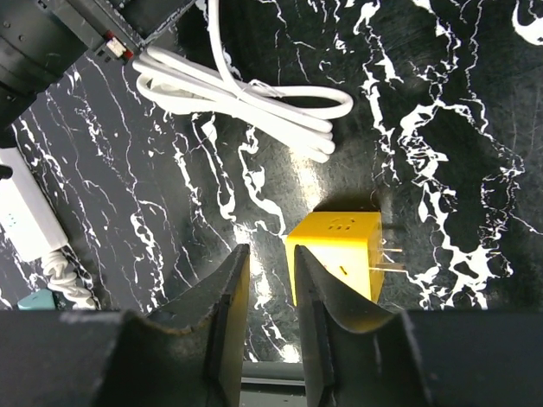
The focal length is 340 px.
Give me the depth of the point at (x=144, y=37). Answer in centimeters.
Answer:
Somewhere near 21.3 cm.
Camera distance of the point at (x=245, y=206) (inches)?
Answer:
Estimated at 12.6 in.
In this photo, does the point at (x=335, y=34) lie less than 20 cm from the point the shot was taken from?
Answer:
No
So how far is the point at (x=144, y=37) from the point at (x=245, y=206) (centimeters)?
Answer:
They're about 16.0 cm apart.
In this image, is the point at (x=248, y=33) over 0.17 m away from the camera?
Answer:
Yes
